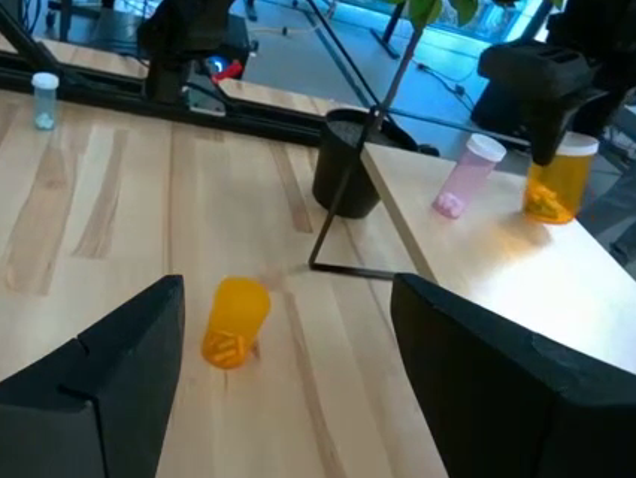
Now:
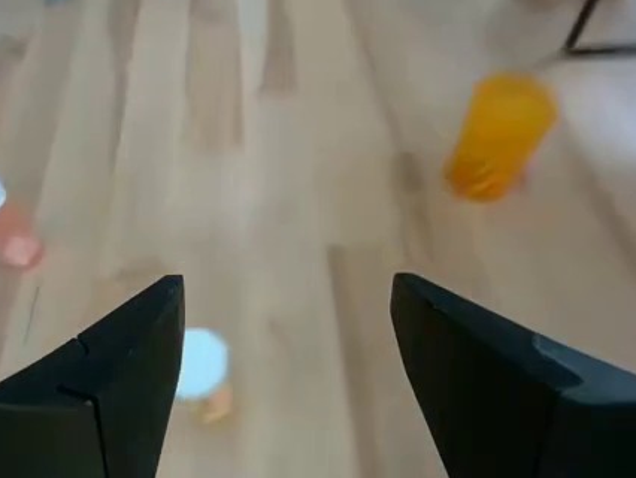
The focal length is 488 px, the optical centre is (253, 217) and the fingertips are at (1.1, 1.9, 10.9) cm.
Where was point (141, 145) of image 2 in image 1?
out of view
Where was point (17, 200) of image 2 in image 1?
out of view
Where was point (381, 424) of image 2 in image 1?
out of view
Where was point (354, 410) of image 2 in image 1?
out of view
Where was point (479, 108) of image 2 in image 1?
[222, 299]
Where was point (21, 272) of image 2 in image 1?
out of view
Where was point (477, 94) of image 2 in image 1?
[220, 289]
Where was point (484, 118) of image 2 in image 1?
[225, 305]
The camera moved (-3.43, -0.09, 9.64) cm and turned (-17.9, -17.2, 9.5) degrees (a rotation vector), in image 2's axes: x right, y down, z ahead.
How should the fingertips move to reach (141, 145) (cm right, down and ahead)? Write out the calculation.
In image 1: out of view, so can't triangulate
Depth ≈ 33.4 cm
Right of the camera = (x - centre x) · depth / focal length = (141 - 253) · 33.4 / 488 = -7.7 cm
Down from the camera = (y - centre y) · depth / focal length = (145 - 217) · 33.4 / 488 = -4.9 cm
Offset = (right, down, depth) - fingertips = (-7.7, -4.9, 33.4) - (1.1, 1.9, 10.9) = (-8.8, -6.8, 22.5) cm
Is that point where the fingertips would close? no
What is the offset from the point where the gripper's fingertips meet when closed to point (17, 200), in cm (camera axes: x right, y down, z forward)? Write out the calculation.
In image 1: out of view, so can't triangulate
Depth ≈ 31.2 cm
Right of the camera = (x - centre x) · depth / focal length = (17 - 253) · 31.2 / 488 = -15.1 cm
Down from the camera = (y - centre y) · depth / focal length = (200 - 217) · 31.2 / 488 = -1.1 cm
Offset = (right, down, depth) - fingertips = (-15.1, -1.1, 31.2) - (1.1, 1.9, 10.9) = (-16.2, -3.0, 20.3) cm
Is that point where the fingertips would close? no
